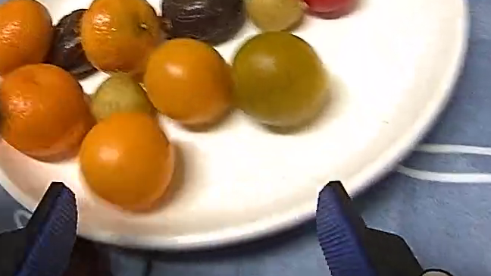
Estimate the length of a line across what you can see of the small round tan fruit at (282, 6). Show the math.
True size ≈ 2.8 cm
Endpoints: (246, 6), (303, 6)
Apparent size = 303 - 246 = 57 px
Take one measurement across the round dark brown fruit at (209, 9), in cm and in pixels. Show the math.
True size ≈ 4.2 cm
Endpoints: (161, 9), (243, 9)
Apparent size = 243 - 161 = 82 px
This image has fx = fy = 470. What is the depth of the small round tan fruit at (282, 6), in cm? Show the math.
Distance from the camera = focal length × true size / apparent size = 470 × 2.8 / 57 = 23.1 cm
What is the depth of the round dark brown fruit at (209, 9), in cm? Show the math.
Distance from the camera = focal length × true size / apparent size = 470 × 4.2 / 82 = 24.1 cm
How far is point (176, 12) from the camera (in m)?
0.234
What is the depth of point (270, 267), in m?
0.160
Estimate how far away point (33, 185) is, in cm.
18.3
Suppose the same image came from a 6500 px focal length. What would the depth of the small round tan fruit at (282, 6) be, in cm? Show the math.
Distance from the camera = focal length × true size / apparent size = 6500 × 2.8 / 57 = 319.3 cm
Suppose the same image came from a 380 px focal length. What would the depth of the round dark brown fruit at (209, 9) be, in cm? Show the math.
Distance from the camera = focal length × true size / apparent size = 380 × 4.2 / 82 = 19.5 cm
